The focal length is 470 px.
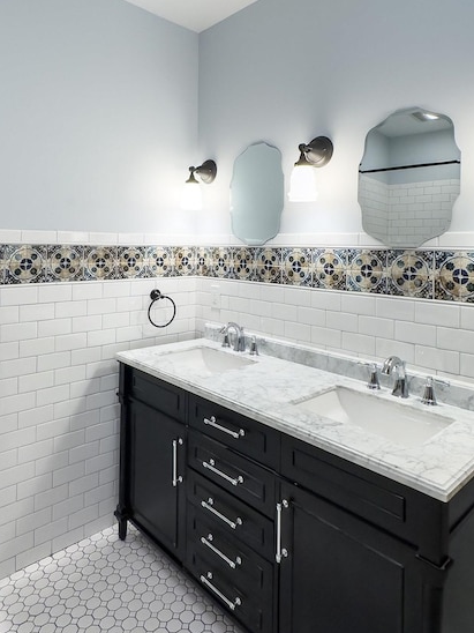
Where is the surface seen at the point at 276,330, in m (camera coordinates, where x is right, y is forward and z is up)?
(0.18, 2.20, -0.07)

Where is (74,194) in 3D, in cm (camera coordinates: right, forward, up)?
(-74, 210, 56)

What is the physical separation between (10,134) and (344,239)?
1439 millimetres

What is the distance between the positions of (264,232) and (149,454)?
115 centimetres

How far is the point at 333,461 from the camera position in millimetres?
1308

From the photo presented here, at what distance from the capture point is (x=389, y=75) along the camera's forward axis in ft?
5.73

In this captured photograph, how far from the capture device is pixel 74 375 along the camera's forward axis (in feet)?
7.11

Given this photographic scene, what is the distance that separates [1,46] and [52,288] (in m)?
0.99

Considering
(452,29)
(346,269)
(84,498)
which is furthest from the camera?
(84,498)

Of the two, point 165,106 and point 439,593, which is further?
point 165,106

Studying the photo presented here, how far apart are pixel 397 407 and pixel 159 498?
106 centimetres

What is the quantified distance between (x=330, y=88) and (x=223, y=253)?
0.93m

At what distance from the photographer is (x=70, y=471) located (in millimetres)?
2196

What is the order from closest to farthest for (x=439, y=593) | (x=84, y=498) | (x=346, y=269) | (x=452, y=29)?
1. (x=439, y=593)
2. (x=452, y=29)
3. (x=346, y=269)
4. (x=84, y=498)

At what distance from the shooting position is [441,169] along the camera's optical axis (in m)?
1.63

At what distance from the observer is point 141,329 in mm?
2406

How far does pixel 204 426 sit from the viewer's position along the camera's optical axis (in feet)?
5.71

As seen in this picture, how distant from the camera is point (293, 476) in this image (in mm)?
1426

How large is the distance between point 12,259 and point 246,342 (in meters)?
1.11

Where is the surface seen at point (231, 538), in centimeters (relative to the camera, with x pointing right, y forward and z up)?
(-2, 167, -78)

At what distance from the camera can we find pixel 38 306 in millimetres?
2012

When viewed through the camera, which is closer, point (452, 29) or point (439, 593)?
point (439, 593)
